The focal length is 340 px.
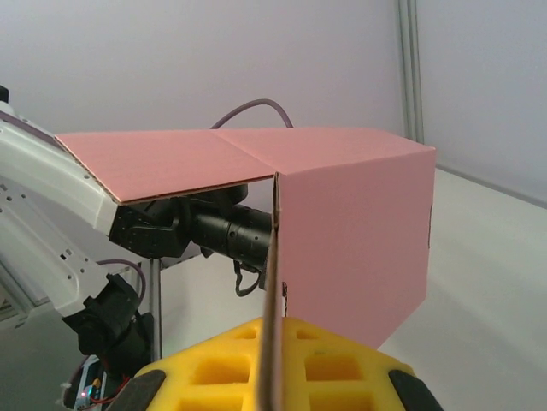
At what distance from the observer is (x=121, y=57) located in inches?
24.17

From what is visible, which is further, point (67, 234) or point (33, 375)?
point (67, 234)

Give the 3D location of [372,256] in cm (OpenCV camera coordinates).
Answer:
(7.0, 3.7, 24.1)

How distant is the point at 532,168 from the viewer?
1.983 ft

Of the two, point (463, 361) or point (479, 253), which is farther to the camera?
point (479, 253)

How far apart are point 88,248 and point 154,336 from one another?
0.997 ft

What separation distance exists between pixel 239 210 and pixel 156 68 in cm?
44.8

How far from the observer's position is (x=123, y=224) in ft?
1.112

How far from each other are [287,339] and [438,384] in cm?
38.8

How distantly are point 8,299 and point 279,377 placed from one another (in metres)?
0.870

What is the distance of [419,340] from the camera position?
1.396 feet

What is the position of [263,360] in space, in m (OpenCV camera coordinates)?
(-0.002, 0.032, 0.068)

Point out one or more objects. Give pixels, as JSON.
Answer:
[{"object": "paper box", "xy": [359, 232]}]

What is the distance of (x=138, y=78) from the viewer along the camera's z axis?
63.5 cm

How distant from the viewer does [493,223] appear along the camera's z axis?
575 mm

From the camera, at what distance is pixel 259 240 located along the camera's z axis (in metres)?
0.308

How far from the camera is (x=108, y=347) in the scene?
46.4cm

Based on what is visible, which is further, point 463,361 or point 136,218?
point 463,361
